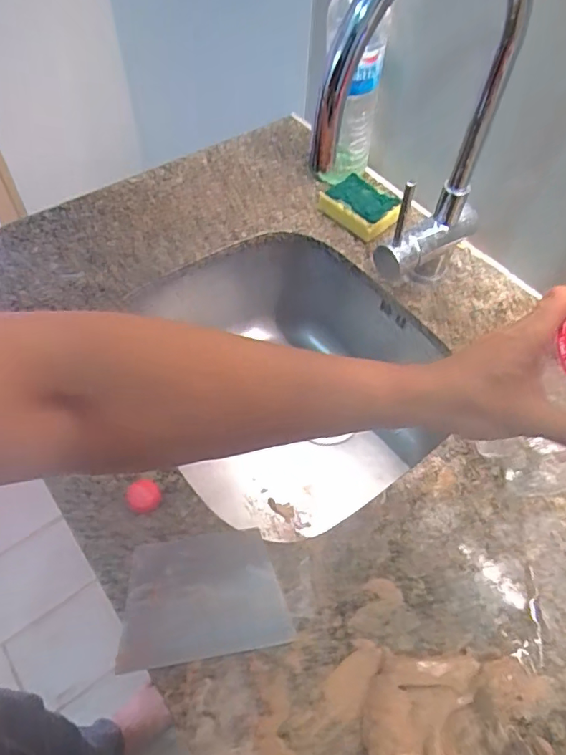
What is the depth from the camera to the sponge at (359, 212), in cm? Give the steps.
Edges: (329, 185), (389, 227)
Actual size across the line of sight ≈ 10.1 cm
Apparent size = √((389 - 329)² + (227 - 185)²) = 73 px
Focal length ≈ 520 px
Distance = focal length × actual size / apparent size = 520 × 10.1 / 73 = 71.9 cm
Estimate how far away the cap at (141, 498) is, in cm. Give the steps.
Edges: (125, 496), (161, 496)
Actual size across the line of sight ≈ 3.4 cm
Apparent size = 161 - 125 = 36 px
Distance = focal length × actual size / apparent size = 520 × 3.4 / 36 = 49.1 cm
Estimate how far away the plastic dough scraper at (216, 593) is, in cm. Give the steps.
Edges: (116, 658), (293, 624)
Actual size across the line of sight ≈ 15.6 cm
Apparent size = √((293 - 116)² + (658 - 624)²) = 180 px
Distance = focal length × actual size / apparent size = 520 × 15.6 / 180 = 45.1 cm
